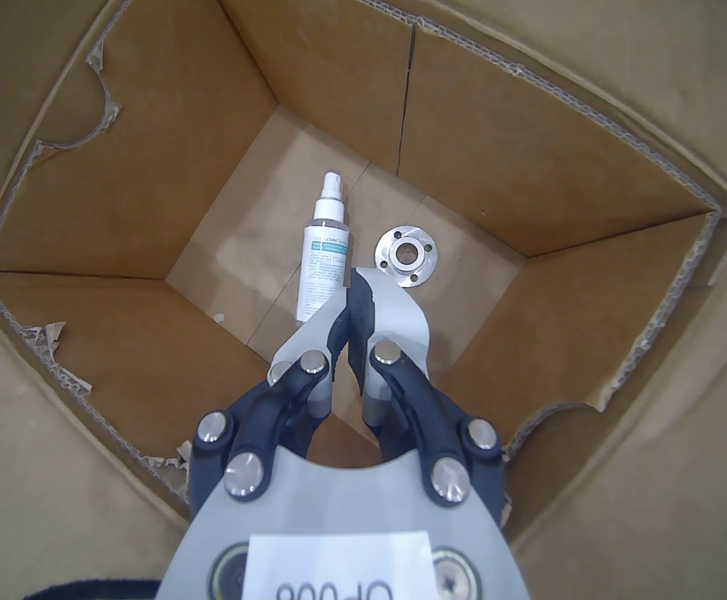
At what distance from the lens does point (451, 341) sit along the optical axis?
24.8 centimetres

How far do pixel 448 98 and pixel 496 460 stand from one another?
15.5cm

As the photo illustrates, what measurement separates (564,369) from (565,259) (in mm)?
93

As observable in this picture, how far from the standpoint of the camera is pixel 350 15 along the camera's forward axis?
119 millimetres

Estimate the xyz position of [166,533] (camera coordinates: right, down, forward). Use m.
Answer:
(-0.077, 0.102, 0.107)

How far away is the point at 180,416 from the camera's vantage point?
0.509ft

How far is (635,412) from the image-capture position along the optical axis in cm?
8.6

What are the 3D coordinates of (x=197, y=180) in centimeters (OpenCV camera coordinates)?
(-14.0, -9.9, 24.5)

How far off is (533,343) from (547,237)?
8.2 cm

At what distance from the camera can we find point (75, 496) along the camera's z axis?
4.17 inches

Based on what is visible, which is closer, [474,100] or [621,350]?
[621,350]

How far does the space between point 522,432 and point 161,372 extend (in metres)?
0.21

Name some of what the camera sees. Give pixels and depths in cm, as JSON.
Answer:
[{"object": "round metal flange", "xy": [406, 254], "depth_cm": 25.4}, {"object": "white spray bottle", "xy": [324, 254], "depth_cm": 23.0}]

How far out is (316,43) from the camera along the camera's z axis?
15.2cm

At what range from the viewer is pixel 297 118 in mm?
270

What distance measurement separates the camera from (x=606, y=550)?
0.268 feet

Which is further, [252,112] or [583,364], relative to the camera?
[252,112]

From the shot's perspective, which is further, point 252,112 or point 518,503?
point 252,112
